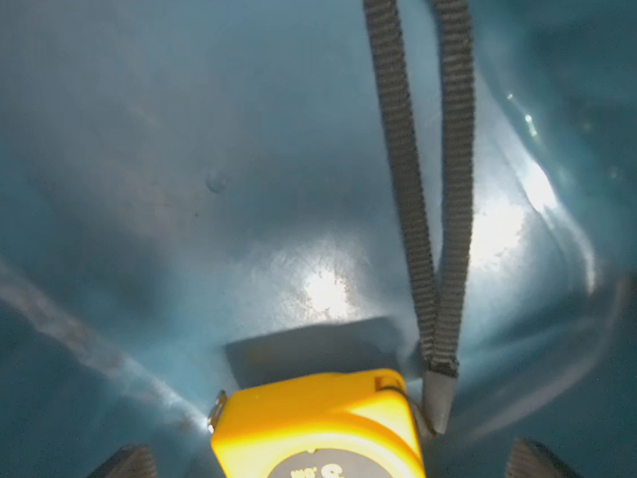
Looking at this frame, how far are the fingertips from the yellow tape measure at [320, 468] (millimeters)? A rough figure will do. 13 millimetres.
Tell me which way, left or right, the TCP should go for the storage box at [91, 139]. Left.
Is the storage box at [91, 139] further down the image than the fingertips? No.
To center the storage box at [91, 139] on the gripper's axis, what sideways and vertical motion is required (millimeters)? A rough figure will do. Left by 56 millimetres and up by 63 millimetres.
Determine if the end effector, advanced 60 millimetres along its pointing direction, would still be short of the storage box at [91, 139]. No.
